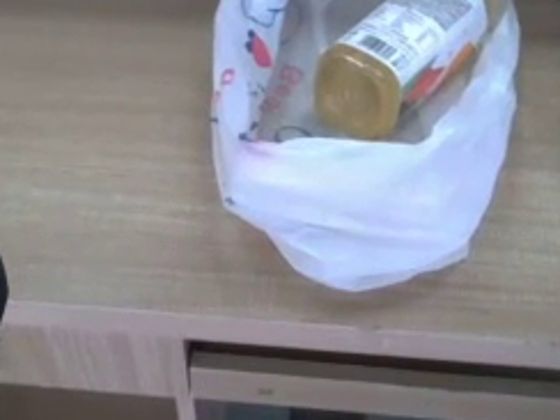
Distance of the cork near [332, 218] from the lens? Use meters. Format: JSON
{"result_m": null}
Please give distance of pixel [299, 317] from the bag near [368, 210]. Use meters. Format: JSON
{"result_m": 0.079}
